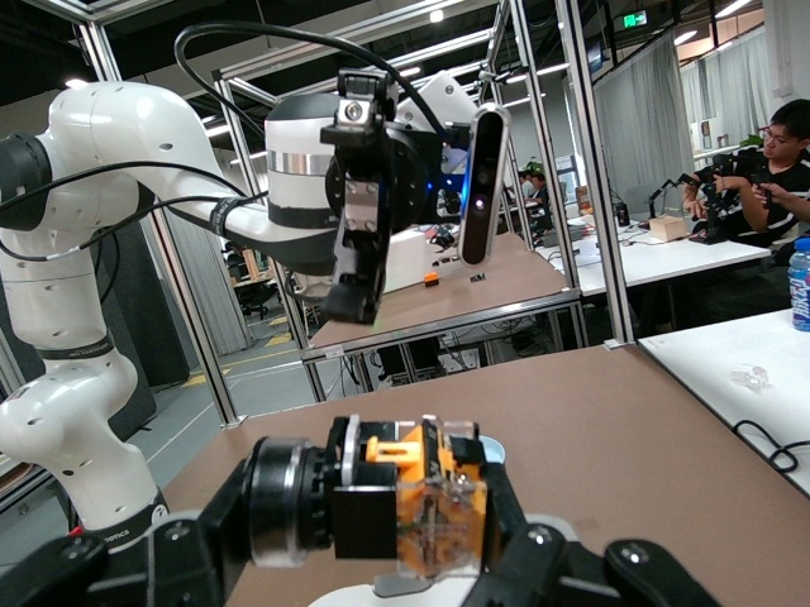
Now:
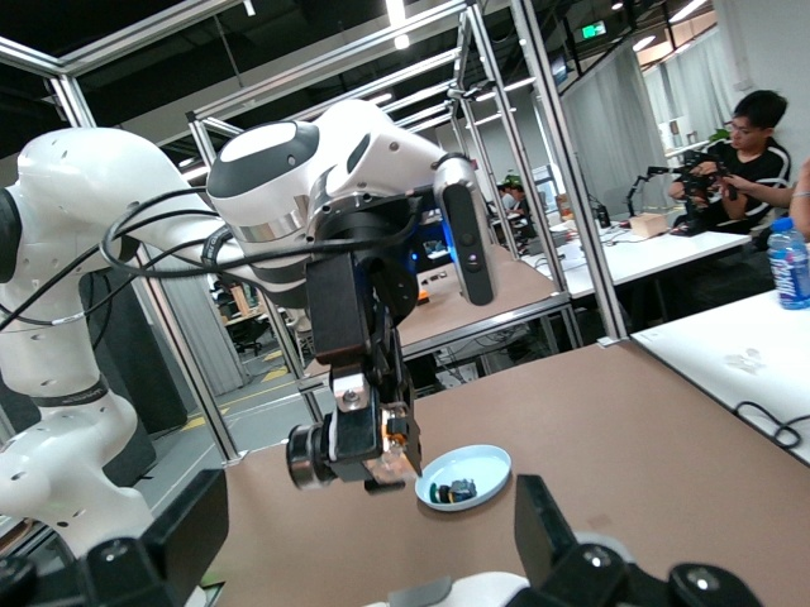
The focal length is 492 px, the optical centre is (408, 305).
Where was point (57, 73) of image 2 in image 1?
[86, 20]
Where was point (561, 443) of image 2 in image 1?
[557, 441]
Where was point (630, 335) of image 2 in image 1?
[637, 340]
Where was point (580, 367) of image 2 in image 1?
[583, 366]
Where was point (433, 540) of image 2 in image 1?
hidden
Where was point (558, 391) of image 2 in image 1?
[559, 389]
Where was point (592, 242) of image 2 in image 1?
[609, 239]
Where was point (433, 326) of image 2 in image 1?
[440, 310]
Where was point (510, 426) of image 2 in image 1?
[508, 419]
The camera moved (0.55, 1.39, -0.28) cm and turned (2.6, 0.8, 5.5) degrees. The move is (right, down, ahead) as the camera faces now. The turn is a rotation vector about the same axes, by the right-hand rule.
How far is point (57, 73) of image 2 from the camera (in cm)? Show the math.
Same point in image 1: (86, 20)
Lens distortion: small
Corrected for the turn = (86, 20) rotated by (-2.6, -0.8, -5.5) degrees = (59, 78)
Parallax in y = 78 - 73 = 5 px, too small to triangulate
Depth ≈ 128.2 cm
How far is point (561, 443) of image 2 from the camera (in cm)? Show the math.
Same point in image 1: (557, 441)
Lens distortion: small
Corrected for the turn = (557, 441) rotated by (-2.6, -0.8, -5.5) degrees = (565, 450)
Parallax in y = 450 - 443 = 7 px, too small to triangulate
Depth ≈ 92.4 cm
